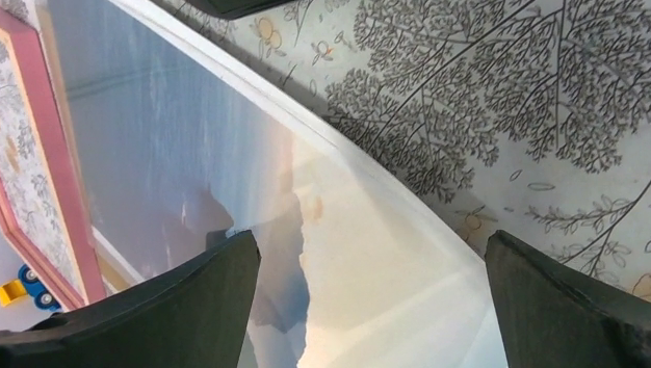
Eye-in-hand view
Camera distance of the surface at (147, 204)? Round it. Spell it out.
thirty-eight centimetres
Could you figure out which of the surface at (441, 276) and the surface at (501, 220) is farther away?
the surface at (441, 276)
Verify: the surface at (42, 115) has smaller depth from the camera than the surface at (267, 203). (Y/N)
N
Distance, the surface at (267, 203) to the surface at (487, 106)? Round it. Spell it out.
fourteen centimetres
What depth does the camera see the surface at (487, 106) at? Round it. Spell it out.
fifteen centimetres
Estimate depth: the surface at (70, 93). Round it. Spell it out.
forty centimetres
